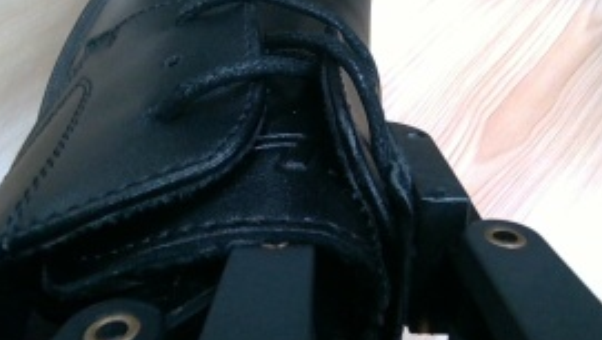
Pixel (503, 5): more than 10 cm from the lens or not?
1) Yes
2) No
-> 1
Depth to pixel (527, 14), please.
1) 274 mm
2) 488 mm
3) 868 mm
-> 1
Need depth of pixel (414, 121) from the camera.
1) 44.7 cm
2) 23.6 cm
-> 2
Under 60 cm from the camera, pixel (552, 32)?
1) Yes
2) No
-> 1
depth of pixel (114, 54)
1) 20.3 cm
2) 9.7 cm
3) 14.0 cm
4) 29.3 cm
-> 2
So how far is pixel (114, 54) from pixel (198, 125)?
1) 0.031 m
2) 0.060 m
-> 1
